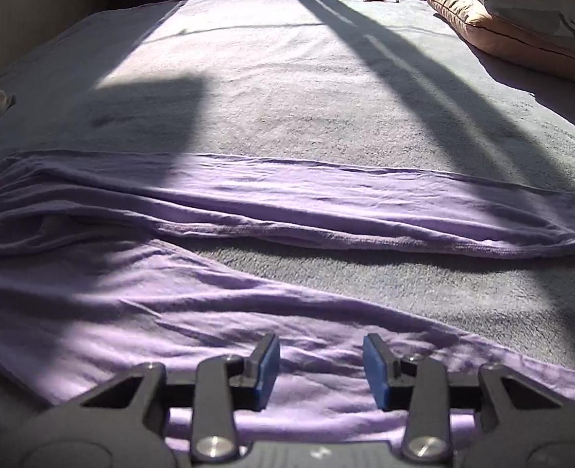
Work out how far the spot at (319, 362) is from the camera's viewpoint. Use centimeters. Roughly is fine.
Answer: It's 19 cm away.
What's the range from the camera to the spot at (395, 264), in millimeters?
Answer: Looks like 237 mm.
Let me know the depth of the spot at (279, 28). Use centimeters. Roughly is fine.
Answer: Its depth is about 76 cm.
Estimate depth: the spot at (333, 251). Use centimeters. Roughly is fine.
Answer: It's roughly 25 cm from the lens.
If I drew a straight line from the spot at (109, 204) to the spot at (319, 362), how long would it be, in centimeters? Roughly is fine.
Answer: About 24 cm apart.
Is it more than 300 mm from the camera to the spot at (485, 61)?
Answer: yep
